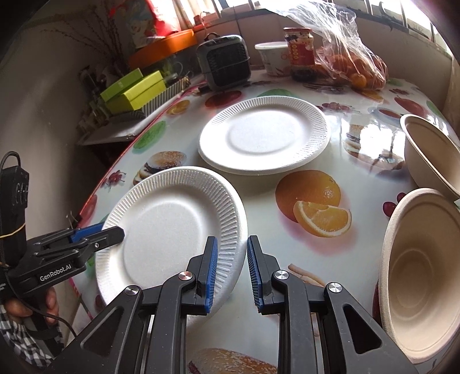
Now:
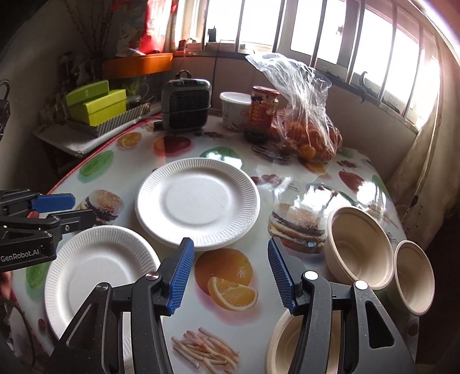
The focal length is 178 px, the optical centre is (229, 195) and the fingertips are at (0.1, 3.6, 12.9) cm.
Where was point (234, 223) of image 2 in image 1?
[308, 143]
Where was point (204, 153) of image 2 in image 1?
[258, 96]
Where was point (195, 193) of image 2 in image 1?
[260, 127]
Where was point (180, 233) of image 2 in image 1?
[254, 162]
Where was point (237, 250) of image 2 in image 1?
[318, 170]
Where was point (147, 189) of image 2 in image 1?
[208, 134]
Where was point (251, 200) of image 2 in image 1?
[320, 121]
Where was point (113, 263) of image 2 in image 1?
[179, 207]
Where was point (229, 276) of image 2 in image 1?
[316, 198]
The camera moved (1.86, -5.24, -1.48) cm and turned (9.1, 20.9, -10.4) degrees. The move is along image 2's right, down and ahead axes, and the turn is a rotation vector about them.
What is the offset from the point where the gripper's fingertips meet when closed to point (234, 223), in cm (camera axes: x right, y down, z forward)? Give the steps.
Same point in image 1: (308, 143)
Lens distortion: too large to triangulate
Estimated depth ≈ 22.5 cm
Right of the camera = (x - centre x) * depth / focal length = (234 - 229) * 22.5 / 178 = 0.6 cm
Down from the camera = (y - centre y) * depth / focal length = (223 - 195) * 22.5 / 178 = 3.5 cm
Offset = (right, down, depth) - fingertips = (0.6, 3.5, 22.5) - (0.1, 3.6, 12.9) = (0.5, -0.1, 9.6) cm
If I closed now, would that point be between the fingertips? no
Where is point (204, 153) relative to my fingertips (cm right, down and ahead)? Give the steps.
Same point in image 1: (258, 96)
Lens distortion: too large to triangulate
Estimated depth ≈ 35.2 cm
Right of the camera ≈ -5.2 cm
Down from the camera ≈ -8.6 cm
Offset = (right, down, depth) - fingertips = (-5.2, -8.6, 35.2) - (0.1, 3.6, 12.9) = (-5.3, -12.2, 22.3) cm
If I closed now, would that point be between the fingertips? no
